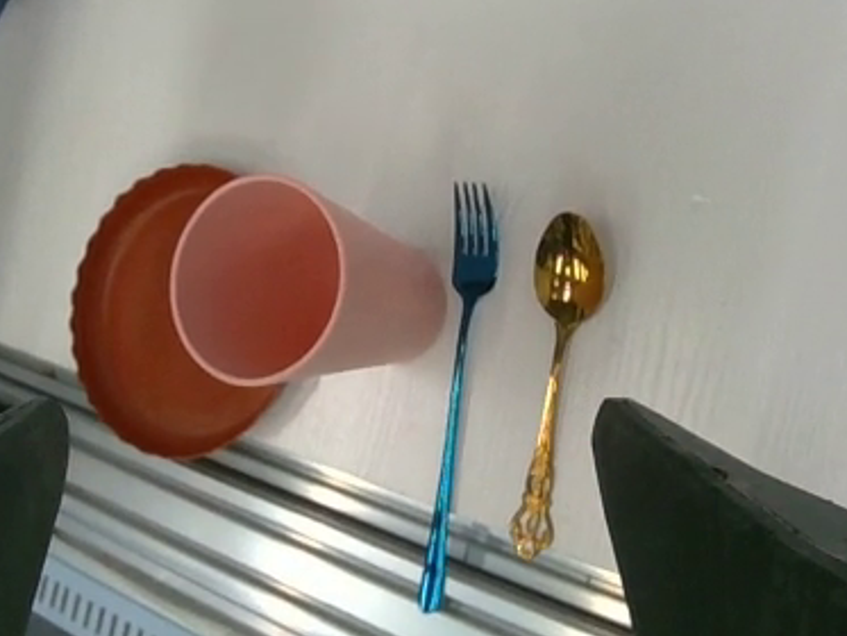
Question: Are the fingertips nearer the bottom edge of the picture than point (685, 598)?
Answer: No.

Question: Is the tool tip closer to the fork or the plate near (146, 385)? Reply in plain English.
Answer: Between the fork and the plate, the closer to the fingers is the fork.

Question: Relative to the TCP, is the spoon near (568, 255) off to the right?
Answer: Yes.

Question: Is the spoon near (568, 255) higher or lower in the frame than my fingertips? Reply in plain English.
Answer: The spoon near (568, 255) is higher in the frame.

